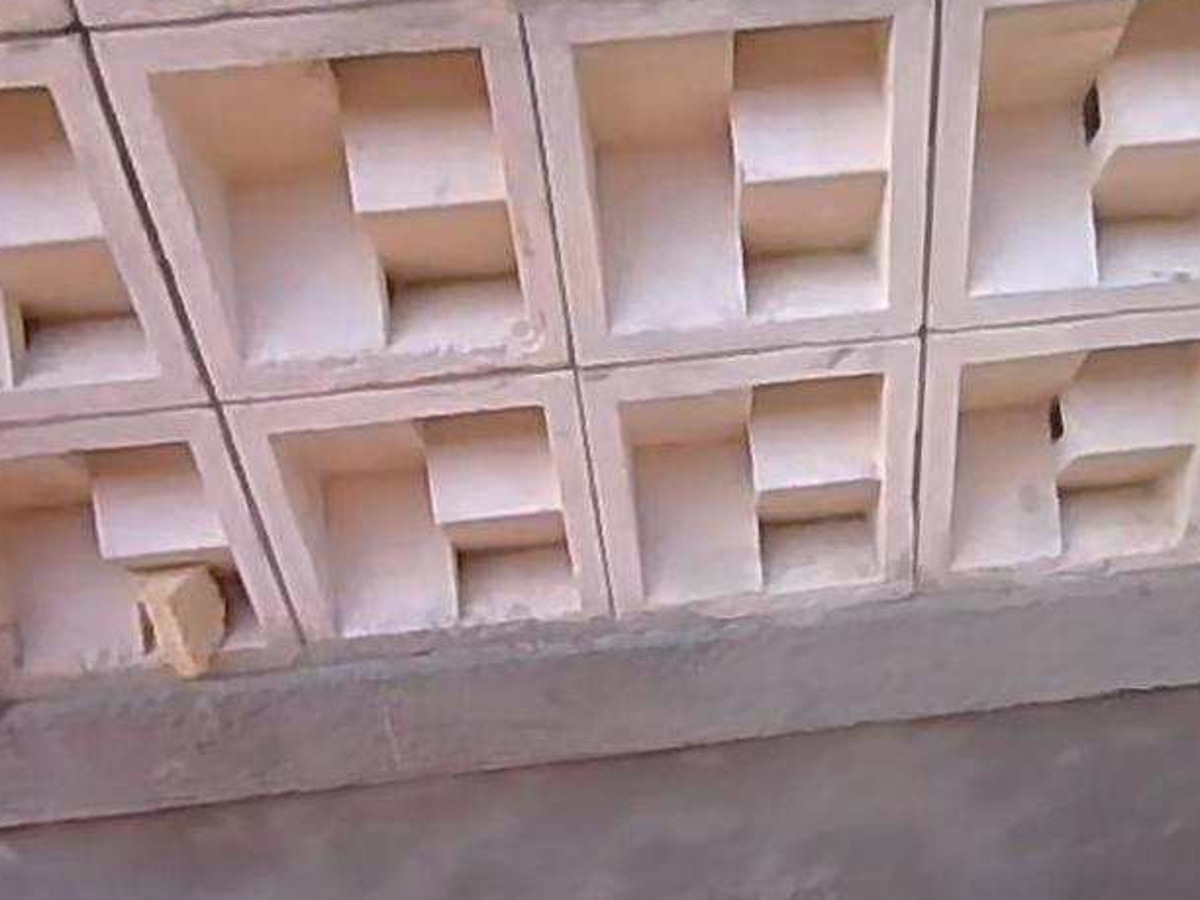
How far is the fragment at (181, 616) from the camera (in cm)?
88.9
